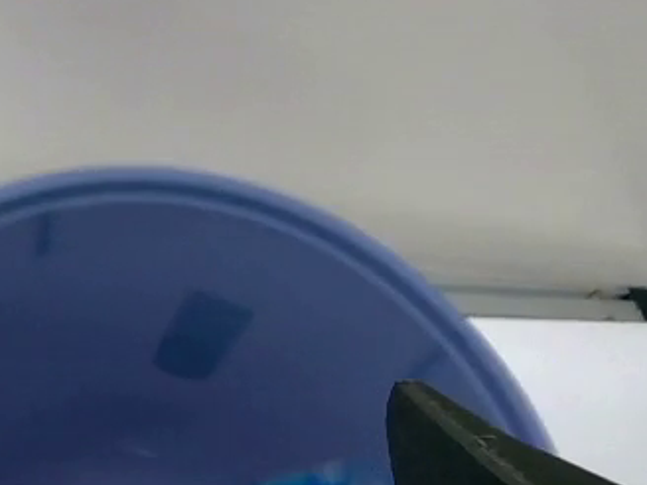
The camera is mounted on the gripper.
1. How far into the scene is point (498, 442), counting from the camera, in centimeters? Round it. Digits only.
11
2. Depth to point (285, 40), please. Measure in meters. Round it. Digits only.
0.44
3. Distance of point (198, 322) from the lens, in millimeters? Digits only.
333
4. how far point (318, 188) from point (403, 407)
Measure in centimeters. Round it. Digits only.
42
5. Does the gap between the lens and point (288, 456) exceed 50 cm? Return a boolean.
false
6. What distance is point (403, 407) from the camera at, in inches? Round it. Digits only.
6
